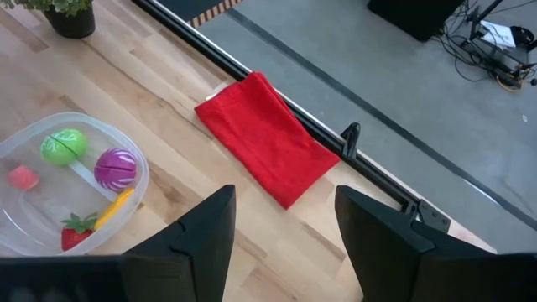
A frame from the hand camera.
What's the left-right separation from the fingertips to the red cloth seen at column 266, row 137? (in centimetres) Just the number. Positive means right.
-1.3
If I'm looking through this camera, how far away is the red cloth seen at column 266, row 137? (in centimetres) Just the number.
46.2
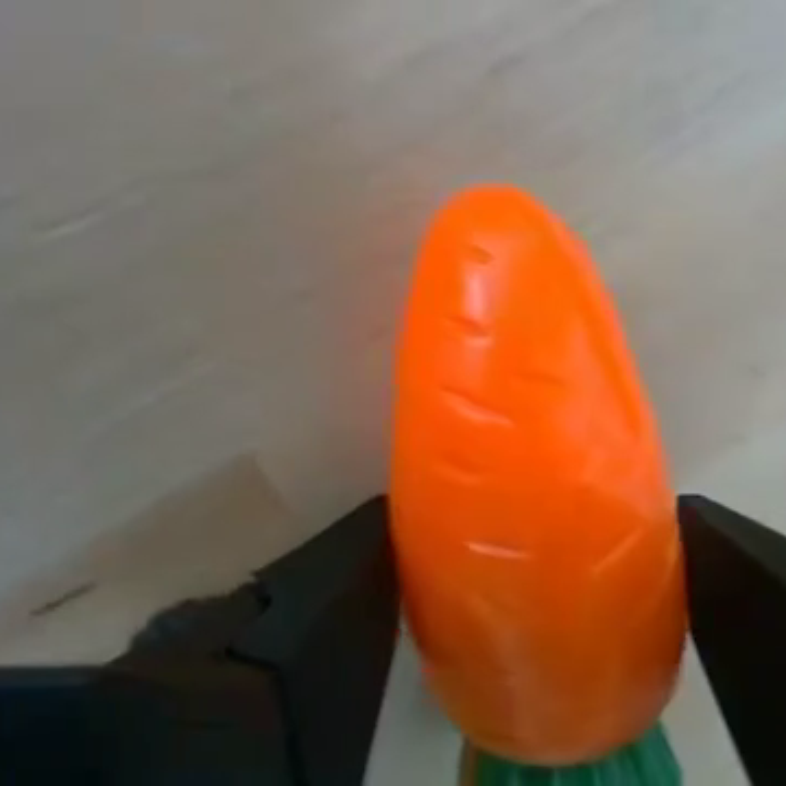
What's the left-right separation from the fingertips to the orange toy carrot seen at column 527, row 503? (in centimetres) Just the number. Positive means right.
-0.4
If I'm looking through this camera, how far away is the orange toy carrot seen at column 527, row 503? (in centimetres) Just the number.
8.3
